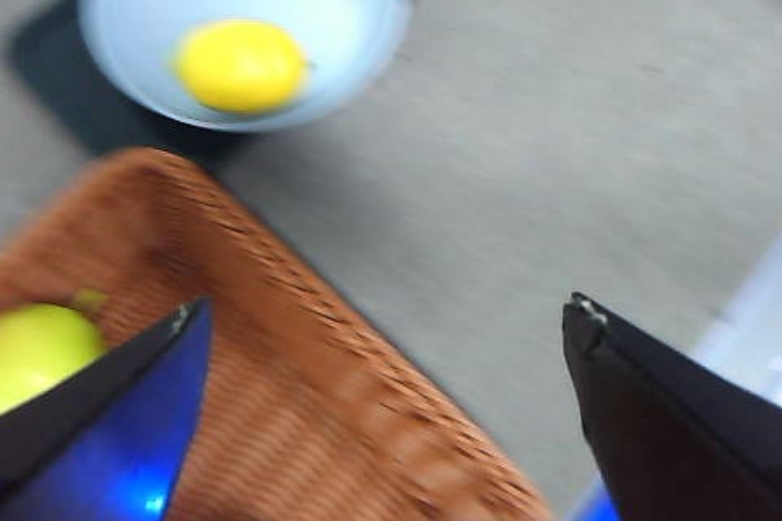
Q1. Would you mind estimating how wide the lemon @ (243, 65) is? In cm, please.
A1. 5.5 cm

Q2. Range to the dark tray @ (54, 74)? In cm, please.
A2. 49.3 cm

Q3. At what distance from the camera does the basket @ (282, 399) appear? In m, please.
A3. 0.406 m

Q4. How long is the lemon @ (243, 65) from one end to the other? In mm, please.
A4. 83 mm

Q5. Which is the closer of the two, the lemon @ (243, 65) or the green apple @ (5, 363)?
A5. the green apple

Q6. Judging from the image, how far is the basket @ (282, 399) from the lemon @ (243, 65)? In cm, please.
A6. 19.0 cm

